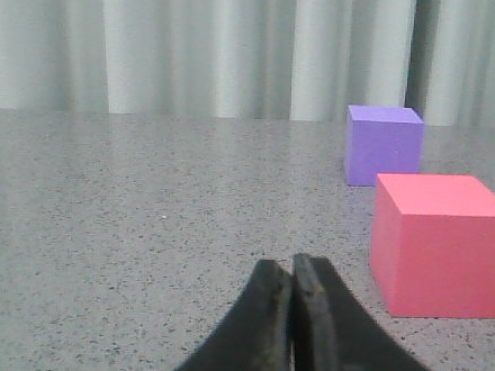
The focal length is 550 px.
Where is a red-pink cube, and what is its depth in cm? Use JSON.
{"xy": [442, 231], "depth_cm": 28.3}
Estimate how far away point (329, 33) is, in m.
0.691
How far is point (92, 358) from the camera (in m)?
0.257
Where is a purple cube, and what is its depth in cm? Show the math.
Pixel: (385, 135)
Endpoints: (346, 145), (421, 148)
Apparent size = sqrt((421 - 346)^2 + (148 - 145)^2) = 75 px
Real size: about 6.5 cm
Distance from the camera = focal length * real size / apparent size = 550 * 6.5 / 75 = 47.7 cm
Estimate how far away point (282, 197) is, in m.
0.457
